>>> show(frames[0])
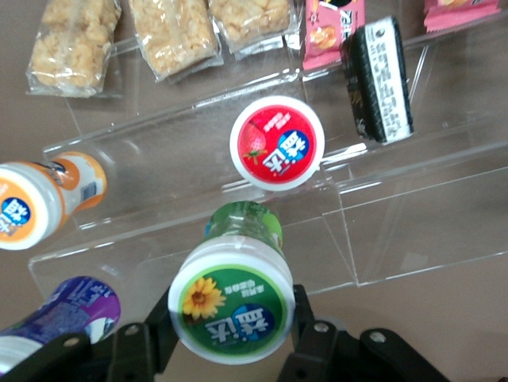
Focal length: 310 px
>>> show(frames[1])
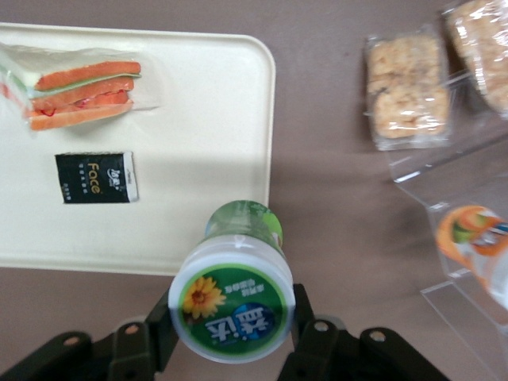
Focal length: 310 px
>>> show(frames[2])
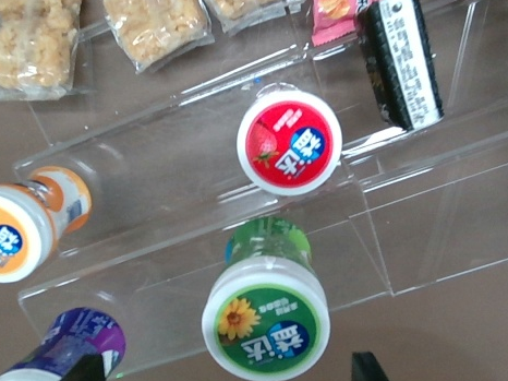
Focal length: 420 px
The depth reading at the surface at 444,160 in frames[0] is 34 cm.
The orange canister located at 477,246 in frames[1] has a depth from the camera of 22 cm.
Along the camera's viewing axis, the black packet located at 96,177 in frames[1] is 31 cm out.
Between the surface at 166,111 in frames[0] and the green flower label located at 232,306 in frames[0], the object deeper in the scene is the surface at 166,111 in frames[0].
